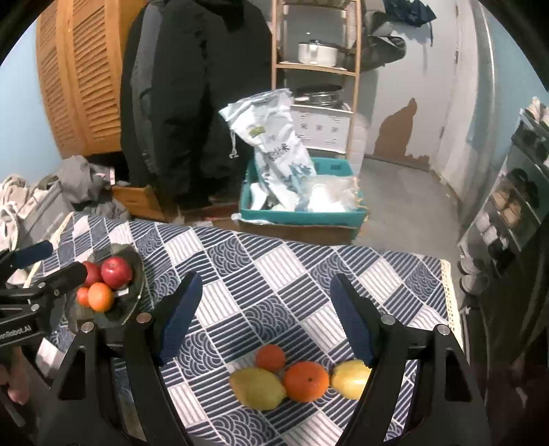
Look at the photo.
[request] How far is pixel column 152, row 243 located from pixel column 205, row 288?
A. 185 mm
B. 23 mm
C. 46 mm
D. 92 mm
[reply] A.
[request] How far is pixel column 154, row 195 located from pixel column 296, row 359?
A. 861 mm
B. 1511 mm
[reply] A.
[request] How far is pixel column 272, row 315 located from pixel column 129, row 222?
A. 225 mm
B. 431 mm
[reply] B.
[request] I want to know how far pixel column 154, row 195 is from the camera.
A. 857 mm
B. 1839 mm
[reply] A.
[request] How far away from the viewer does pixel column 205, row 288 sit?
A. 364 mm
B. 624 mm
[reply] A.
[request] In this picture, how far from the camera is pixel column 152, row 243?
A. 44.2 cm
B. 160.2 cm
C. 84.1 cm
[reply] A.
